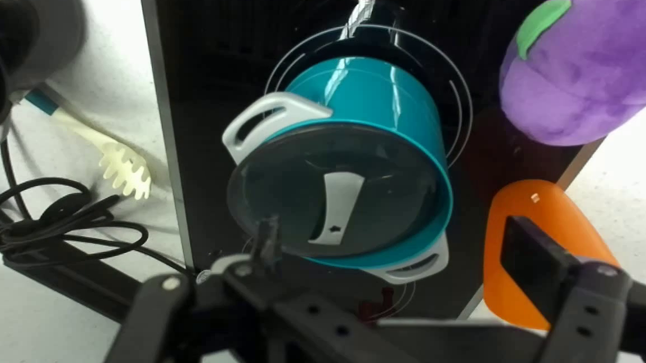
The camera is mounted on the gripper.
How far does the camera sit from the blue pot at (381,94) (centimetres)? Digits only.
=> 21
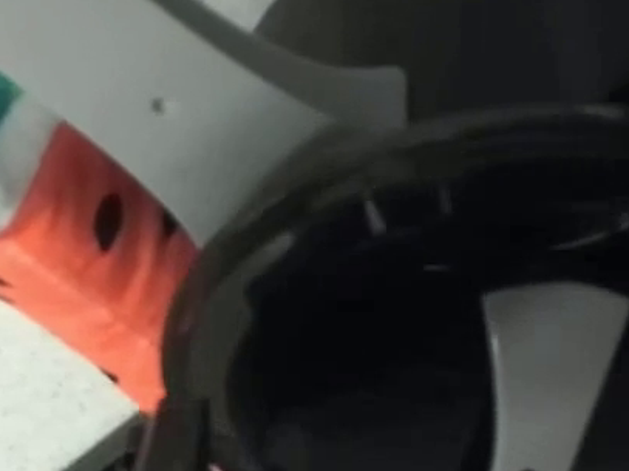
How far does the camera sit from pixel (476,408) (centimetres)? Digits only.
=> 17
